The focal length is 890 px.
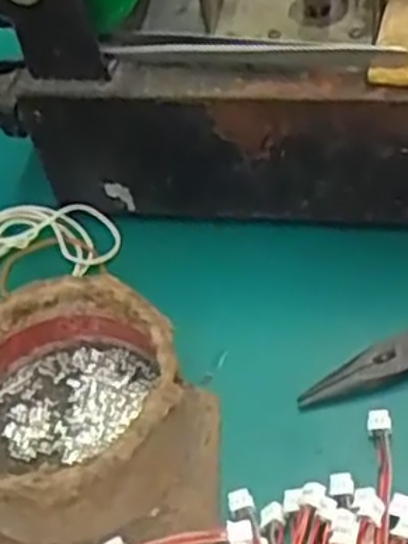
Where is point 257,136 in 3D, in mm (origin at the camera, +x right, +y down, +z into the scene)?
(20, -51, 336)

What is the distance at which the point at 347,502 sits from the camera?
0.285 m

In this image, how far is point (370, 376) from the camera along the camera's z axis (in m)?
0.313

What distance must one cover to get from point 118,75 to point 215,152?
1.81 inches

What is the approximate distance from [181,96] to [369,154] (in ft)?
0.240

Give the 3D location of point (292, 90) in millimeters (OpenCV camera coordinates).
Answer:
(32, -65, 322)

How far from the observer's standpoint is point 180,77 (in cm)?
33.3

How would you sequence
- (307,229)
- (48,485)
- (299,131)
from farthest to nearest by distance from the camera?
1. (307,229)
2. (299,131)
3. (48,485)

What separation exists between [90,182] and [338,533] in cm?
18.0

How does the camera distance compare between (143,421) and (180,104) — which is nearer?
(143,421)

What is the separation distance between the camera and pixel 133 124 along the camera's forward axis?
0.342 meters

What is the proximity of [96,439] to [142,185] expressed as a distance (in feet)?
0.360

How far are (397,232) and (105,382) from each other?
5.26 inches

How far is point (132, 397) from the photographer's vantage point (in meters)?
0.319

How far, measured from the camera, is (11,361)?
334 millimetres

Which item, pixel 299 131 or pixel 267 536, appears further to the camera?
pixel 299 131

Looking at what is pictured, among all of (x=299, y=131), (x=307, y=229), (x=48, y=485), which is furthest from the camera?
(x=307, y=229)

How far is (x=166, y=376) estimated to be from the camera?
0.290 m

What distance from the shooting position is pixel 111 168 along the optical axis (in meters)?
0.362

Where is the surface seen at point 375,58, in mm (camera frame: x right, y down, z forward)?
(61, -76, 314)

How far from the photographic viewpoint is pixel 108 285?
30.8 cm

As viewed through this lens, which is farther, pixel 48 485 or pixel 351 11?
pixel 351 11

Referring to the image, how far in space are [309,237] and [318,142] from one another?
52 mm
